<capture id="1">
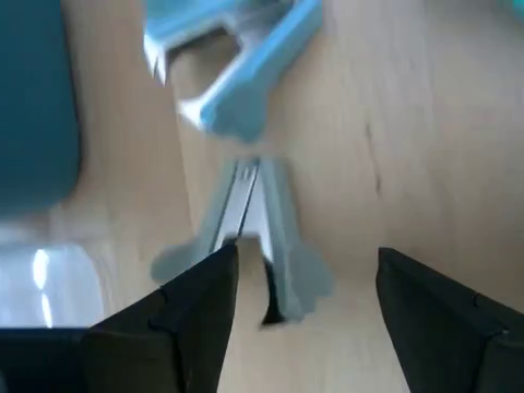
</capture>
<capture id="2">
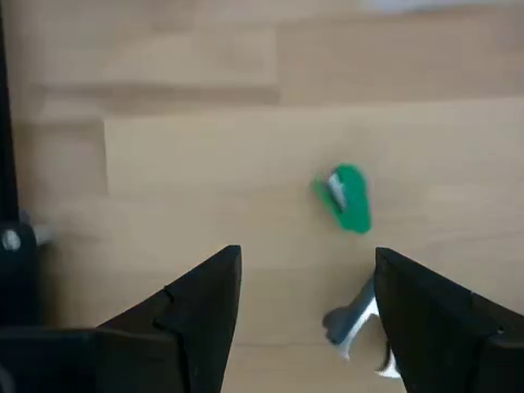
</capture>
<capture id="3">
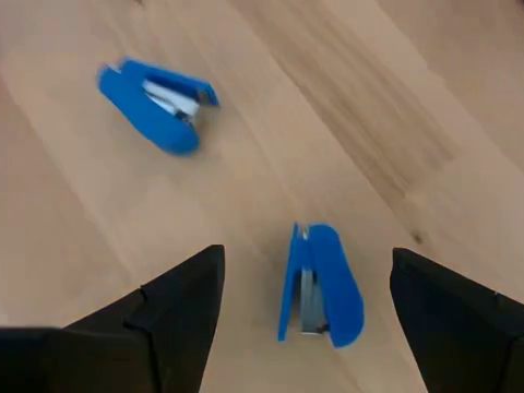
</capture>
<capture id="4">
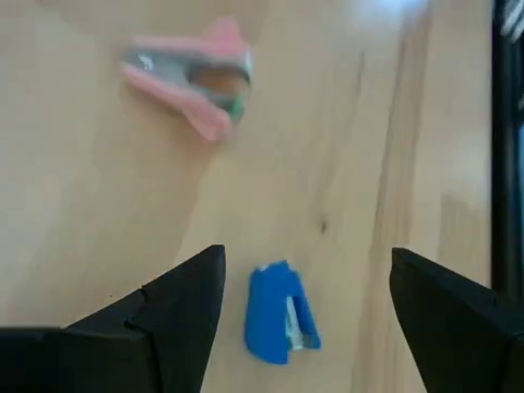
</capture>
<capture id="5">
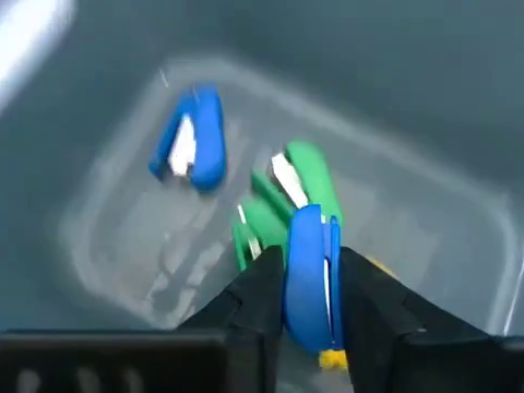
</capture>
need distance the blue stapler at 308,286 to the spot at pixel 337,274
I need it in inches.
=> 0.3 inches.
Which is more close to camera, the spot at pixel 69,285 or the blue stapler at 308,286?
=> The blue stapler at 308,286.
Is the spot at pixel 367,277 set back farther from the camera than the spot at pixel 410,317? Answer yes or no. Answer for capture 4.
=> Yes.
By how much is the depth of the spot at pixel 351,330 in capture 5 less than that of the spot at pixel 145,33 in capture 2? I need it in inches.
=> 5.0 inches.
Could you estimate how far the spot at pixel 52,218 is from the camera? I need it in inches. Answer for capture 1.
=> 7.1 inches.
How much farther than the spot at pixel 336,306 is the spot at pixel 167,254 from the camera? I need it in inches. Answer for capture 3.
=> 0.9 inches.
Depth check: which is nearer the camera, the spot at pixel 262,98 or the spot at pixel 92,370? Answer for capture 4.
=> The spot at pixel 92,370.
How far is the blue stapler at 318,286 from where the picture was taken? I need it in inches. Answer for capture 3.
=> 4.4 inches.
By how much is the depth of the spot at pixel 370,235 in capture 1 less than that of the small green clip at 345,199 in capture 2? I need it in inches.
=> 3.3 inches.
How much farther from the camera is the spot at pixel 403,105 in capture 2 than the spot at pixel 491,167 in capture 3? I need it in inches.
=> 2.8 inches.
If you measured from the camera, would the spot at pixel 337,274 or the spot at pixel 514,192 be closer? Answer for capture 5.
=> The spot at pixel 337,274.
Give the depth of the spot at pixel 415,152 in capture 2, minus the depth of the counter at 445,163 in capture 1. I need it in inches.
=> 4.0 inches.
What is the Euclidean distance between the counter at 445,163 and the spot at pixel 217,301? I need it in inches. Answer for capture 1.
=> 2.8 inches.
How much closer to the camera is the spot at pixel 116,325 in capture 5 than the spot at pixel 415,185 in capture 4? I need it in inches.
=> 3.8 inches.
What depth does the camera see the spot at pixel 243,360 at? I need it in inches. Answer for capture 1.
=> 5.2 inches.
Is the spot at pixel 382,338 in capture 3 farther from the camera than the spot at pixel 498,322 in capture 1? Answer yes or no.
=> Yes.
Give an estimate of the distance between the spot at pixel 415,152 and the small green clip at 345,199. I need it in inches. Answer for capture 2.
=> 2.0 inches.
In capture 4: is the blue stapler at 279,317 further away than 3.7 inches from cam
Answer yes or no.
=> Yes.
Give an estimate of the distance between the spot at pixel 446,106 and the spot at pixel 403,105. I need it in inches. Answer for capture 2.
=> 0.9 inches.
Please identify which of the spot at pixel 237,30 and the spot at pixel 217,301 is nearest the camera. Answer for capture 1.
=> The spot at pixel 217,301.
